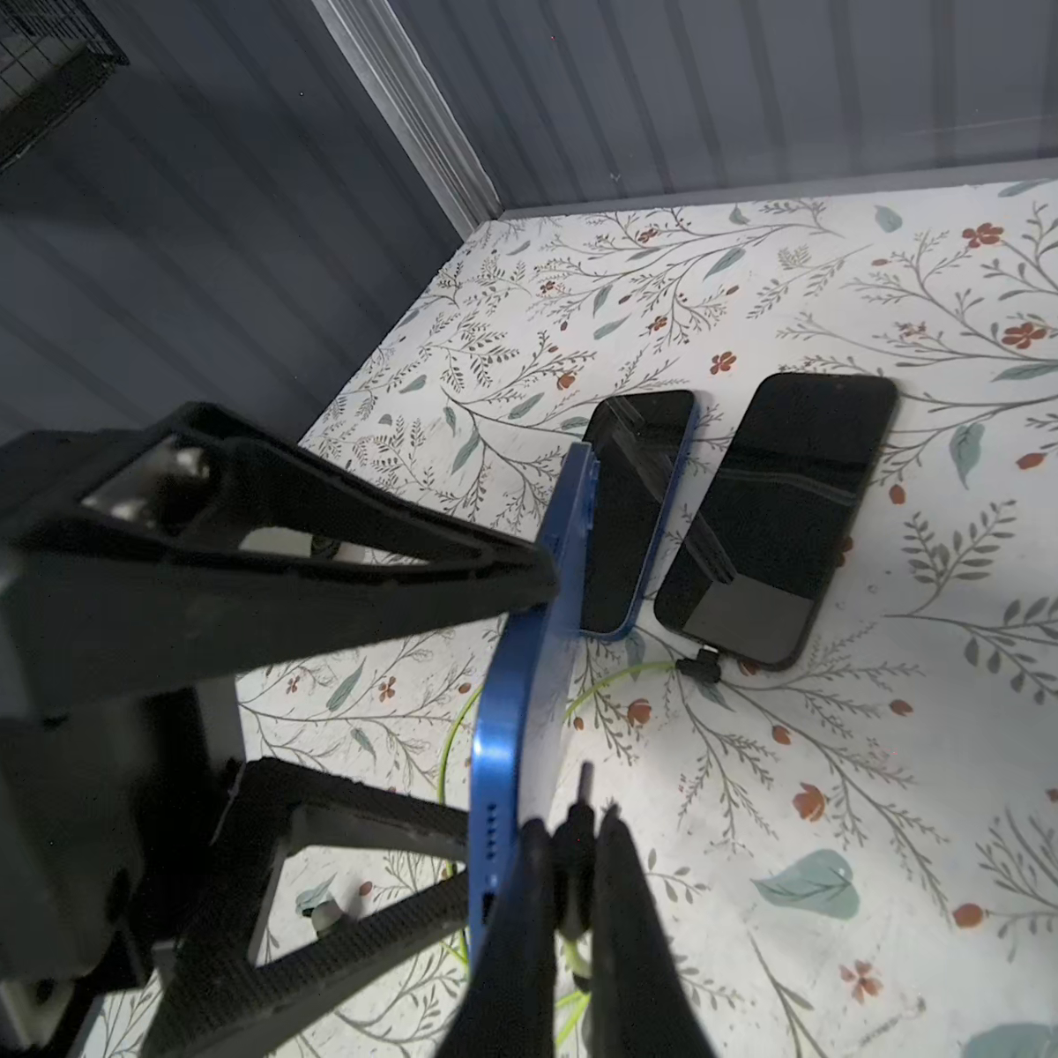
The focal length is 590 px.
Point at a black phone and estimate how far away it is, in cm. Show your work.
Position in the image: (752, 567)
Edges: (718, 648), (832, 375)
Size in pixels = √((832 − 718)² + (648 − 375)²) = 296 px
True size ≈ 14.6 cm
Distance = focal length × true size ÷ size in pixels = 590 × 14.6 ÷ 296 = 29.1 cm
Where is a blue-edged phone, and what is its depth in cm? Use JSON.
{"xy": [523, 699], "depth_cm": 8.9}
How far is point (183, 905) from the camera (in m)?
0.127
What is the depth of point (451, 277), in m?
0.612
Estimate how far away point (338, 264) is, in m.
0.624
